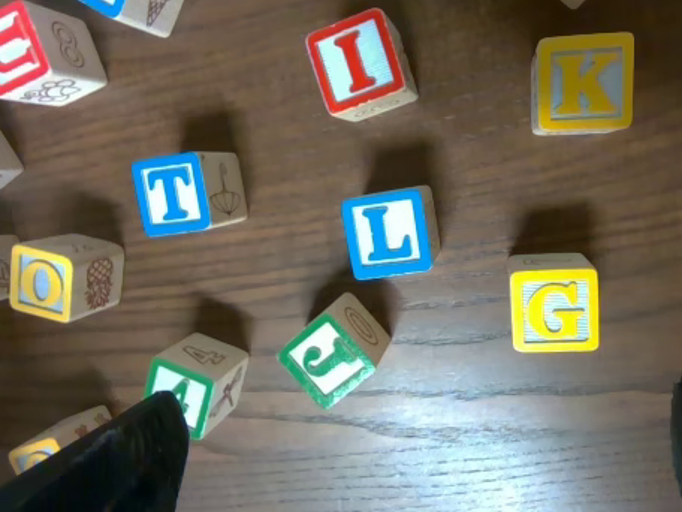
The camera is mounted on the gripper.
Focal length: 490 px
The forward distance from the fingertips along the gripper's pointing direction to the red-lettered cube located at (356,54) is 10.9 centimetres.
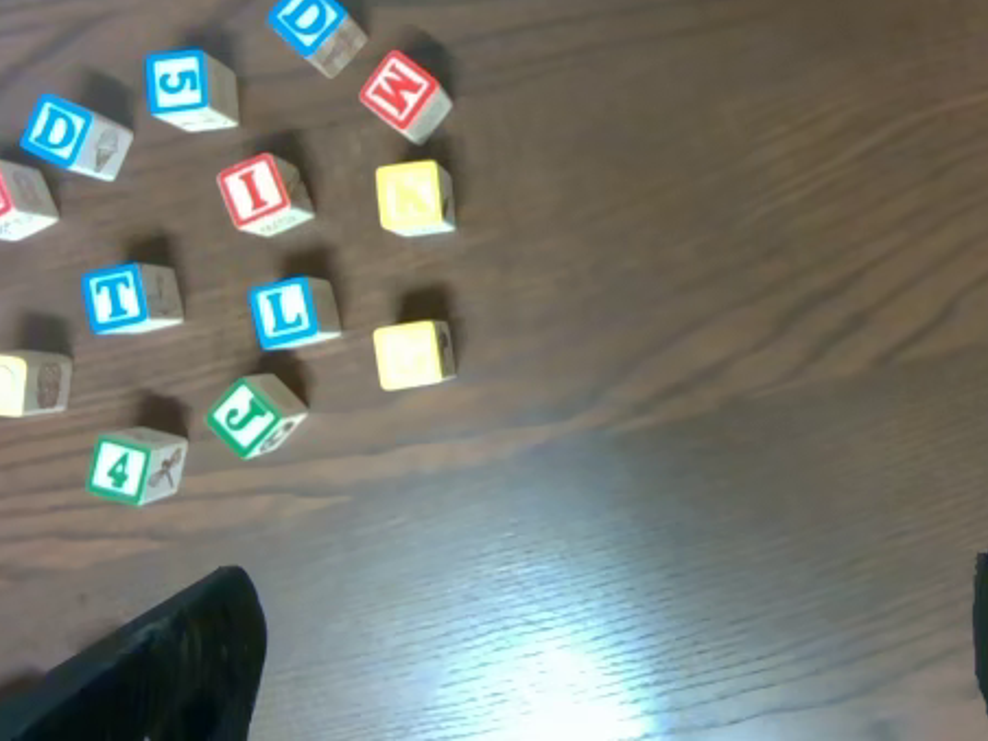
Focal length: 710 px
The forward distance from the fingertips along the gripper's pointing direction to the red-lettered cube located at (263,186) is 27.5 centimetres.
